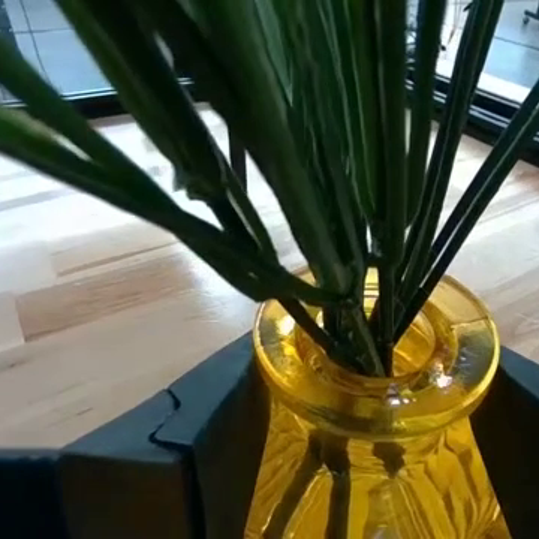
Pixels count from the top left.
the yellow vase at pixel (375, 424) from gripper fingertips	2.4 centimeters.
